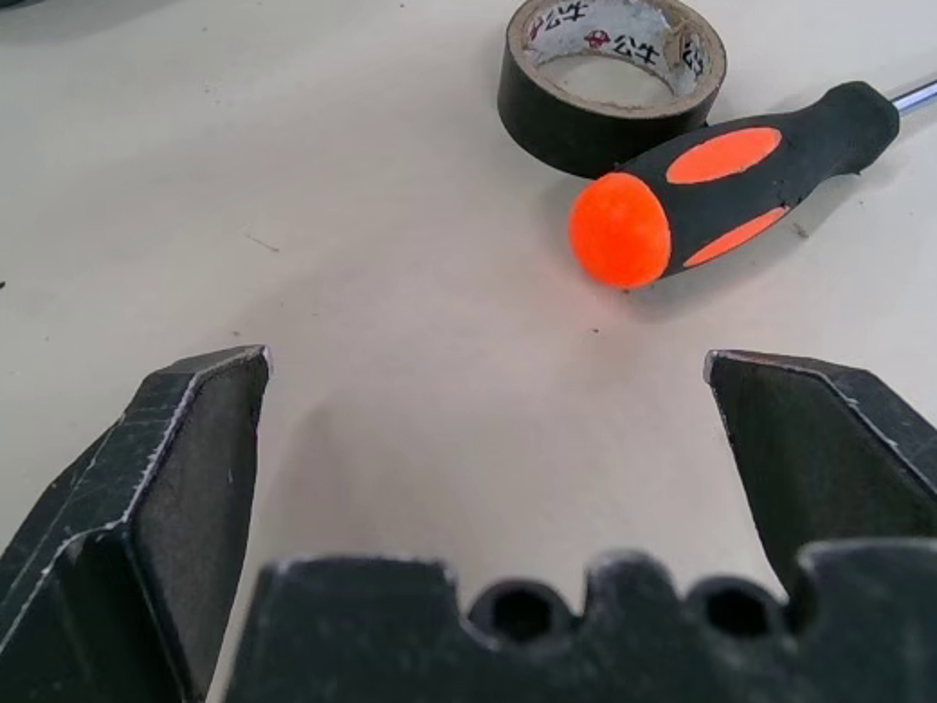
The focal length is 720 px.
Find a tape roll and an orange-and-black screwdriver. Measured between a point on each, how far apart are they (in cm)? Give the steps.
Tape roll: pixel (586, 18), depth ≈ 18.0 cm
Orange-and-black screwdriver: pixel (714, 186), depth ≈ 13.2 cm
Difference in the image plane ≈ 5.5 cm
Depth difference = 18.0 − 13.2 = 4.8 cm
Straight-line distance = √(difference in the image plane² + depth difference²) = √(5.5² + 4.8²) = 7.3 cm
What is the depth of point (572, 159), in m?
0.164
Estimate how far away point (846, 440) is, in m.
0.073
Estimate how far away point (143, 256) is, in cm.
14.3
